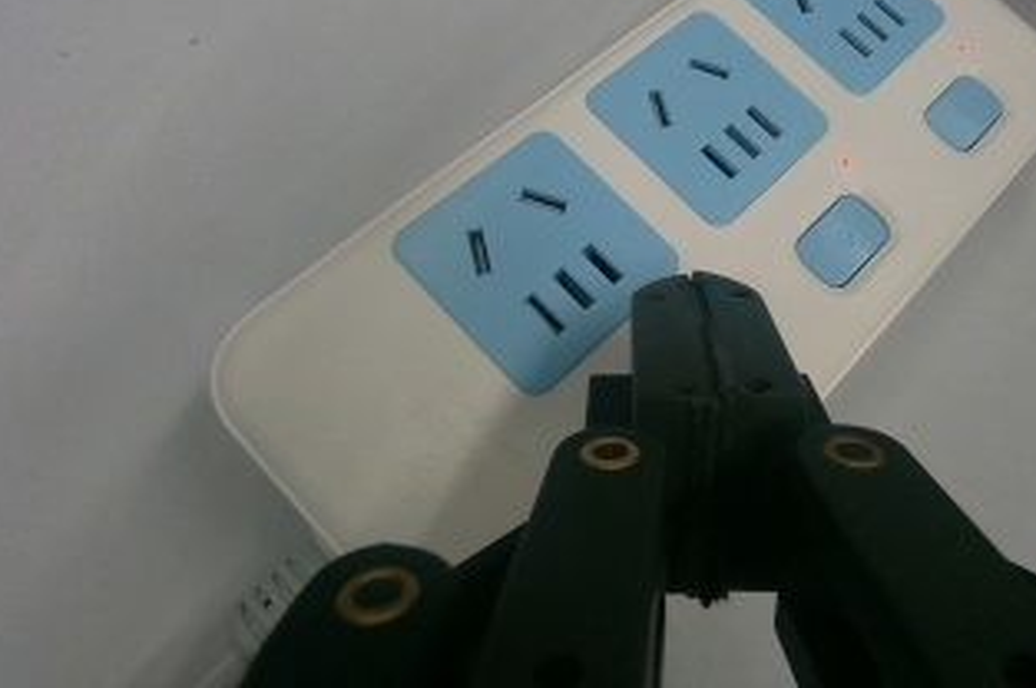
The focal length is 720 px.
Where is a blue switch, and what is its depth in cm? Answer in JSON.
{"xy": [842, 239], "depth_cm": 12.5}
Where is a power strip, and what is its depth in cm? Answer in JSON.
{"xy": [789, 140], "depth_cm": 13.0}
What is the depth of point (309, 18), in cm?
15.7
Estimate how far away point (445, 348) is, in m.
0.107
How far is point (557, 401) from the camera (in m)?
0.108
